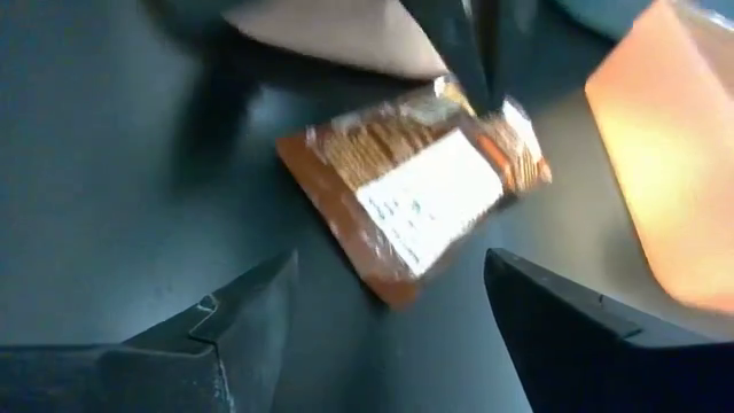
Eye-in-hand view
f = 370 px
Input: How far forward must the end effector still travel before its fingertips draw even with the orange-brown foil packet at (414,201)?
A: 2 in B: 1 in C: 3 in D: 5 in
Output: A
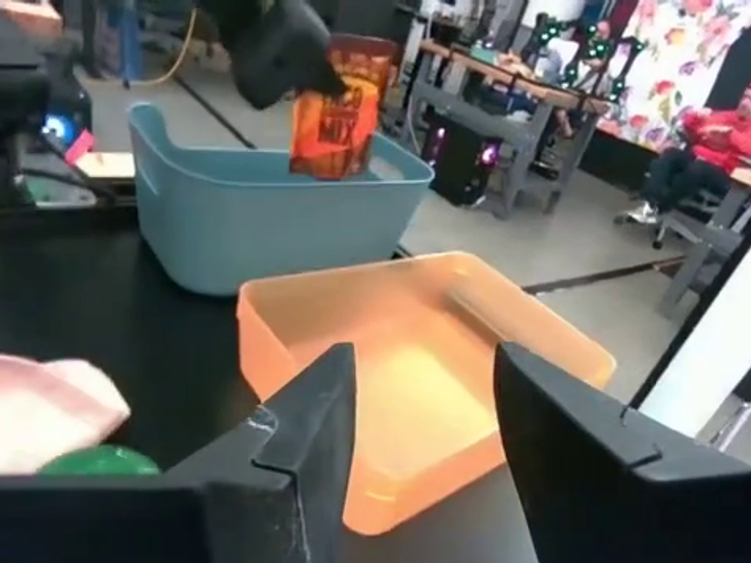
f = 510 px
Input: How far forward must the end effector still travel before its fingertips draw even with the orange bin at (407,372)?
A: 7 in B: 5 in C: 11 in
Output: C
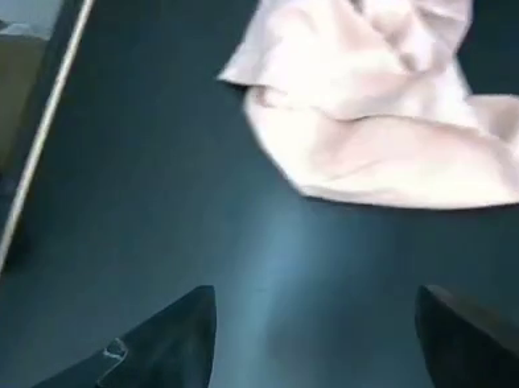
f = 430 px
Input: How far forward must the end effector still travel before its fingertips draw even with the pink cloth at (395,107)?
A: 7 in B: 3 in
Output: A
